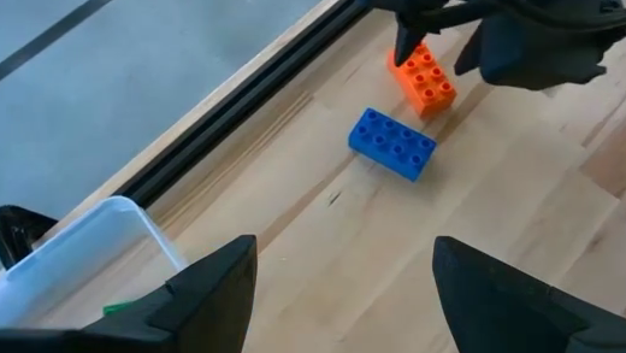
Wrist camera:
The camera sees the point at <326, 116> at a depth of 35 centimeters.
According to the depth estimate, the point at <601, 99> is 34 centimeters from the camera.
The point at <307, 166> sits 33 centimeters from the camera.
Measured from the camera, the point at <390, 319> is 28 centimeters away.
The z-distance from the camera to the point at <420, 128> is 34 centimeters.
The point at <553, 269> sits 29 centimeters from the camera.
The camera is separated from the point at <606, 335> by 6 centimeters.
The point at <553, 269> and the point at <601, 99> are 16 centimeters apart.
